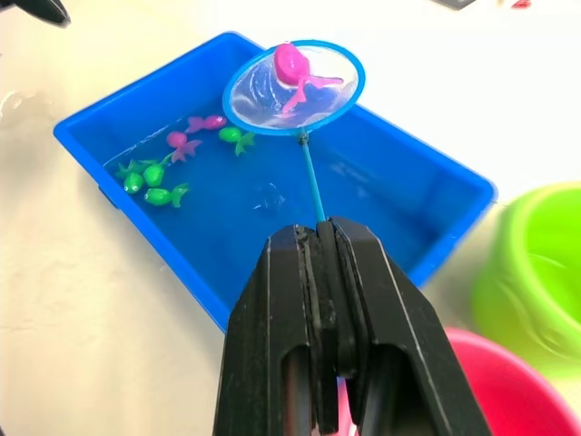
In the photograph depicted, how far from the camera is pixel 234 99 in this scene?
0.198m

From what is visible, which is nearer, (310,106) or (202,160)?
(310,106)

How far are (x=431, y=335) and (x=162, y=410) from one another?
24.0cm

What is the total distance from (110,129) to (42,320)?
16.4cm

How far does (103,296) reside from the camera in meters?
0.287

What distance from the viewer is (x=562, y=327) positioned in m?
0.175

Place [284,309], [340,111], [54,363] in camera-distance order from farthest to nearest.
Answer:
1. [54,363]
2. [340,111]
3. [284,309]

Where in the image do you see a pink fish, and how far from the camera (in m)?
(292, 66), 0.192 m

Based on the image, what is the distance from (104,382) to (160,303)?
0.064m

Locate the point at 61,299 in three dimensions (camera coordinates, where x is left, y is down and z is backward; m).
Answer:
(0.186, 0.068, -0.287)

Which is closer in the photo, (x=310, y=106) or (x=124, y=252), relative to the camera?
(x=310, y=106)

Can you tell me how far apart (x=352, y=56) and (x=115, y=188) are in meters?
0.174

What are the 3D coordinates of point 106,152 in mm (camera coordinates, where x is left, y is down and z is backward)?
(161, -56, -312)

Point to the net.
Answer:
[292,86]

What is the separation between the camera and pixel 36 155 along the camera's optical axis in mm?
381

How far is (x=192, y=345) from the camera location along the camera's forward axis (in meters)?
0.261

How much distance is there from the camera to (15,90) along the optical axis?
0.450 metres

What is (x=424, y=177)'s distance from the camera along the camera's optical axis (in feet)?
0.875

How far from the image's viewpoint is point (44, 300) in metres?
0.287
